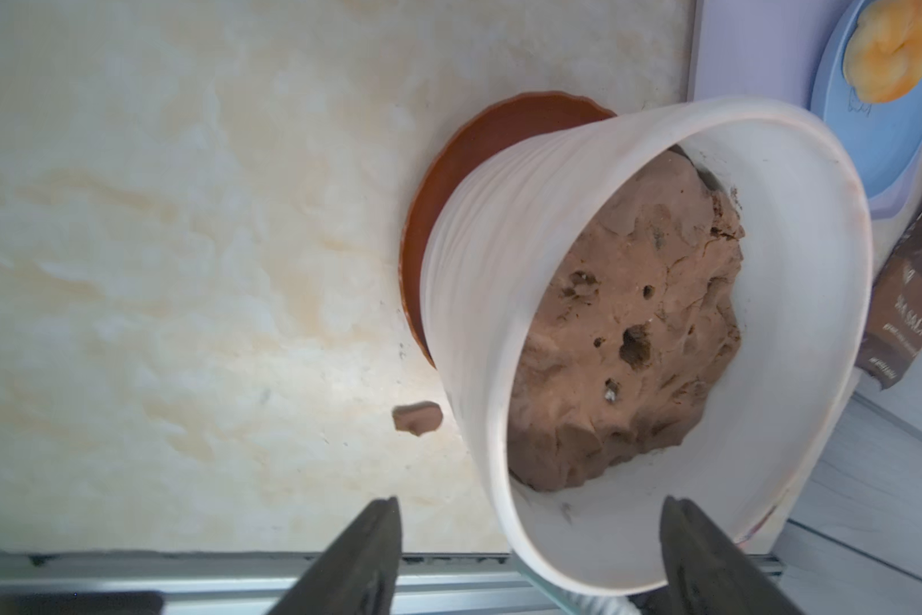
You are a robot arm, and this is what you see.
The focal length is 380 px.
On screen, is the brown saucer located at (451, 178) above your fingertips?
Yes.
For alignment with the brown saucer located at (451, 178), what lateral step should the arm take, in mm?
Left: 41 mm.
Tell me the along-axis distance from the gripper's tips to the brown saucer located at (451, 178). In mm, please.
180 mm.
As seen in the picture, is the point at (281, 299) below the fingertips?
No.
